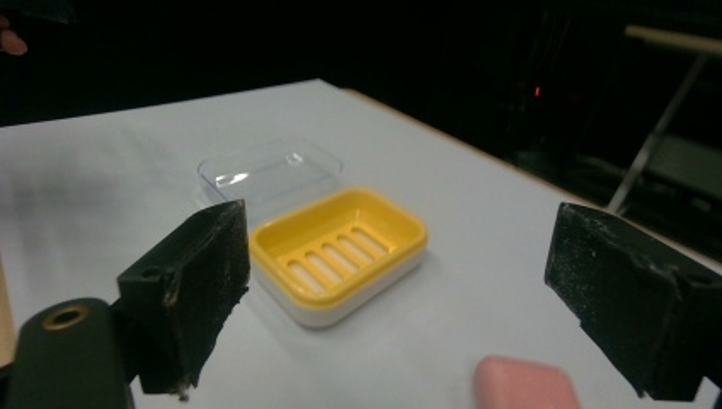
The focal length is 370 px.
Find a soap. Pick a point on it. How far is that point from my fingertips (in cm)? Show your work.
Where the fingertips would meet: pixel (389, 225), depth ≈ 11.2 cm
Soap: pixel (523, 384), depth ≈ 20.6 cm
Ahead = object depth - fingertip depth = 20.6 - 11.2 = 9.4 cm
Right of the fingertips ≈ 8.2 cm
Down from the fingertips ≈ 9.4 cm
Total distance = sqrt(ahead^2 + right^2 + down^2) = sqrt(9.4^2 + 8.2^2 + 9.4^2) = 15.6 cm
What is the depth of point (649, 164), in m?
1.499
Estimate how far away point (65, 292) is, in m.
0.261
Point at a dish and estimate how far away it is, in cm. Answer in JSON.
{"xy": [338, 251], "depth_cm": 31.2}
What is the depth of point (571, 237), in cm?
8.1
